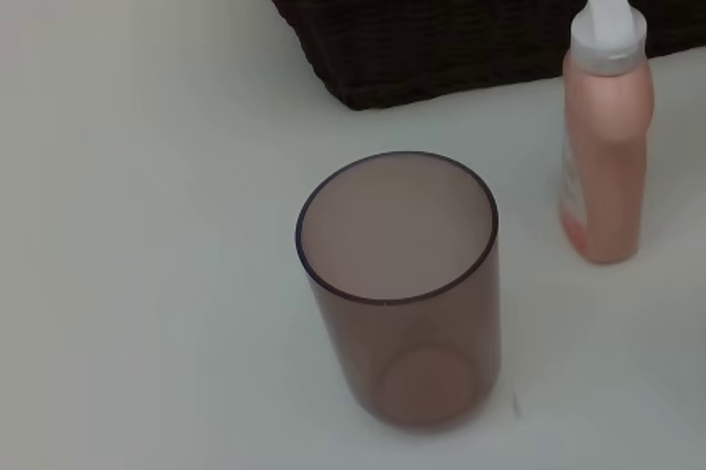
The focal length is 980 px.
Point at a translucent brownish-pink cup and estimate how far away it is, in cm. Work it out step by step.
Position in the image: (398, 229)
Edge pixels: (313, 290), (498, 287)
Size in the image = √((498 − 313)² + (290 − 287)²) = 185 px
True size ≈ 6.8 cm
Depth = focal length × true size / size in the image = 980 × 6.8 / 185 = 36.0 cm
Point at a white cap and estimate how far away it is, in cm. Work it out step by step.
Position in the image: (610, 29)
Edge pixels: (571, 28), (645, 28)
Size in the image = 645 − 571 = 74 px
True size ≈ 2.7 cm
Depth = focal length × true size / size in the image = 980 × 2.7 / 74 = 35.8 cm
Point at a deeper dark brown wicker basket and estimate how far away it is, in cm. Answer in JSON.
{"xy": [402, 21], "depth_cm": 46.7}
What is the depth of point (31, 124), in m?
0.526
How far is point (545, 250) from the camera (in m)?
0.464
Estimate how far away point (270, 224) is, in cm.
48.1
